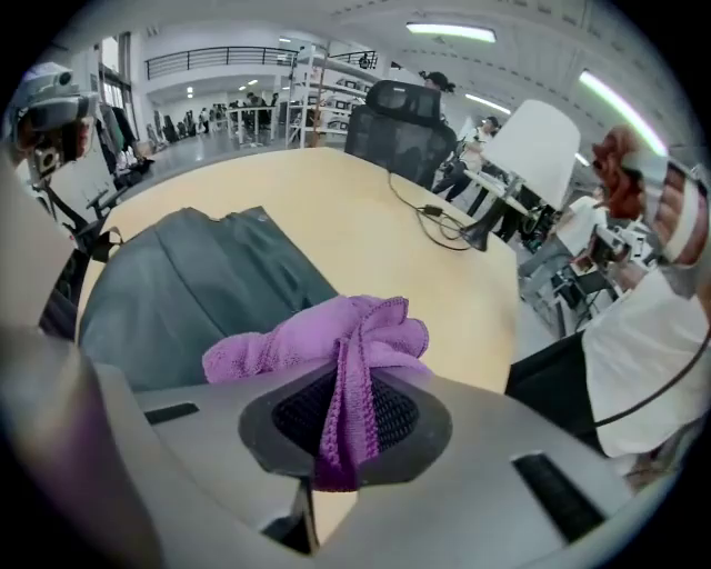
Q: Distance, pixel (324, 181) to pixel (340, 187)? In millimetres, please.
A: 54
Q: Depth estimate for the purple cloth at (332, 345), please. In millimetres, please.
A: 108
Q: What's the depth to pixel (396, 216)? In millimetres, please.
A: 385
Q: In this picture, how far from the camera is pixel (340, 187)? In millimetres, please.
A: 433
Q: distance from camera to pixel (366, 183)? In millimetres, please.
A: 487
